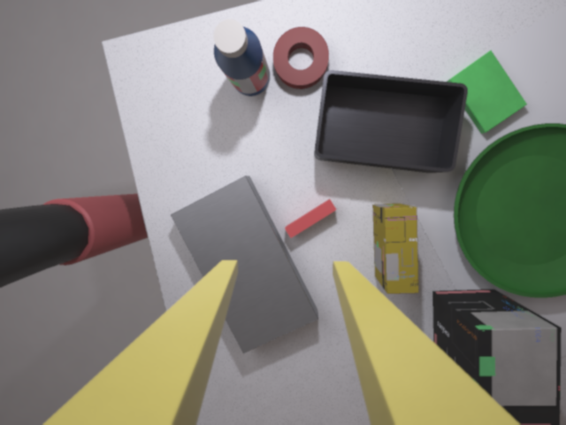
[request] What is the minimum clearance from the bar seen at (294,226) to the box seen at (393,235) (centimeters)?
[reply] Around 5 centimeters.
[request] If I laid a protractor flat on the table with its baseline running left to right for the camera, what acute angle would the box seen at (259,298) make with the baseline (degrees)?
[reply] Around 63 degrees.
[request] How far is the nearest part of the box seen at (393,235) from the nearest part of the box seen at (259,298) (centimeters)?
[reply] Around 9 centimeters.
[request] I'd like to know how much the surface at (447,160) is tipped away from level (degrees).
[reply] Around 90 degrees.
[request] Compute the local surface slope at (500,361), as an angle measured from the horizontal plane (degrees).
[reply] Around 0 degrees.
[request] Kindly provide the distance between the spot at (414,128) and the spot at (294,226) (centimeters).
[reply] Around 19 centimeters.
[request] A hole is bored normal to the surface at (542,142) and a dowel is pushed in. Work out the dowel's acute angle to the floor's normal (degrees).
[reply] Around 21 degrees.
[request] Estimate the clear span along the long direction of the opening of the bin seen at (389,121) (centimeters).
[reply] Around 15 centimeters.
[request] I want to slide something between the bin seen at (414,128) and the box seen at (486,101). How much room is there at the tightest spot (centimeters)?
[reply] Around 1 centimeter.
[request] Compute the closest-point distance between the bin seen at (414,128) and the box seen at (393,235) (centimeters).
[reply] Around 4 centimeters.
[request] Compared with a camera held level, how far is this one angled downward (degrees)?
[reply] Around 83 degrees.
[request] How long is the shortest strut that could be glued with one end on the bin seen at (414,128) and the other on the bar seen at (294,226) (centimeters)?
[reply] Around 5 centimeters.
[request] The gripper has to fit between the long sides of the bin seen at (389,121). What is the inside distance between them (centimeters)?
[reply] Around 9 centimeters.
